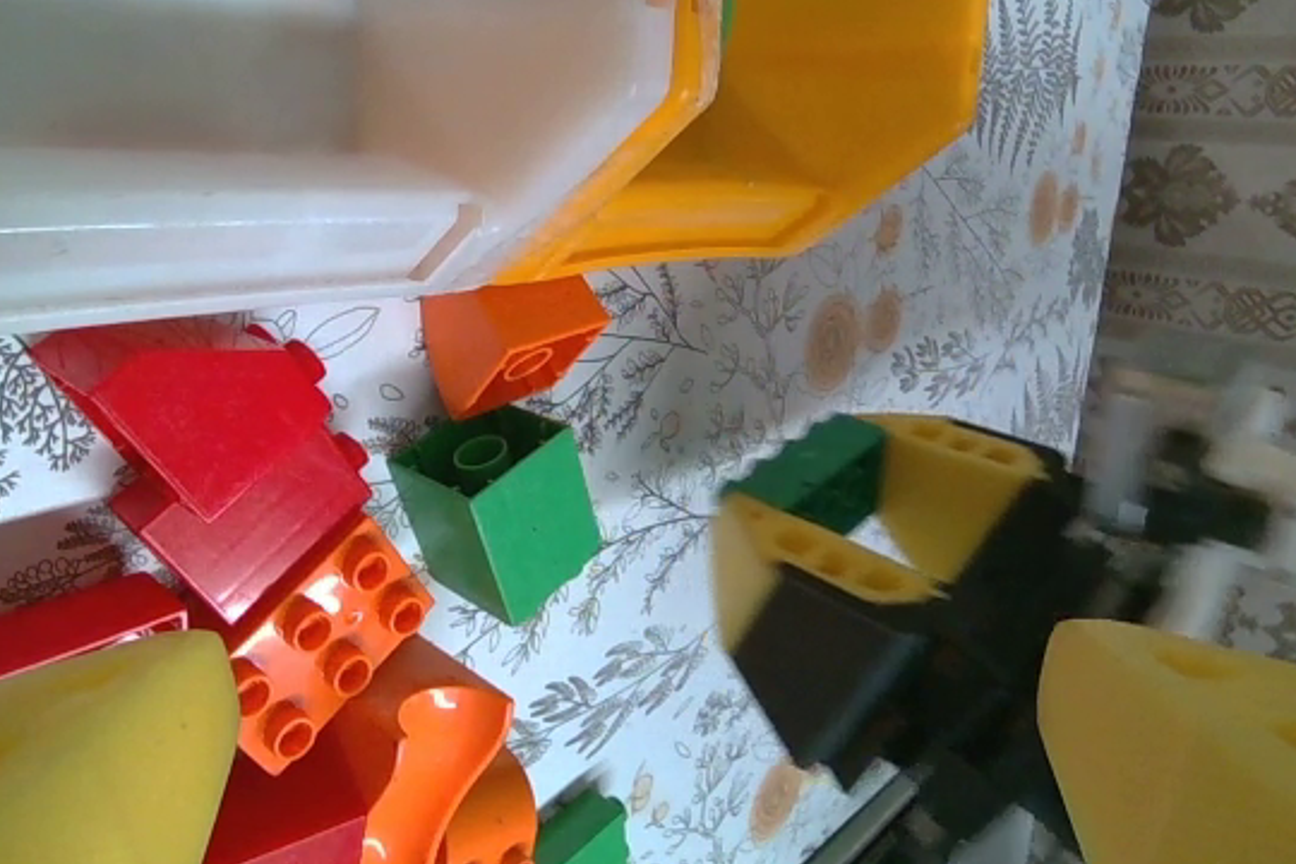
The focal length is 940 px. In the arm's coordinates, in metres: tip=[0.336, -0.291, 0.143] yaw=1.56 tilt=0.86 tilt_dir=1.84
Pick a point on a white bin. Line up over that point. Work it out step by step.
White bin: at (157, 205)
Spot straight below the gripper: (211, 449)
Gap right in the image: about -0.008 m
Gap up in the image: about 0.043 m
Image right, in the arm's axes = (cos(yaw), sin(yaw)) = (cos(1.56), sin(1.56)) = (0.011, 1.000)
Image up, in the arm's axes = (-sin(yaw), cos(yaw)) = (-1.000, 0.011)
Move = gap right * image right + gap up * image up = -0.008 * (0.011, 1.000) + 0.043 * (-1.000, 0.011) = (-0.043, -0.008) m
Goal = tip + move = (0.336, -0.291) + (-0.043, -0.008) = (0.293, -0.299) m
Length of the move = sqrt((-0.043)^2 + (-0.008)^2) = 0.044 m
Lined up already (within 0.02 m)? 0.044 >= 0.02, so no
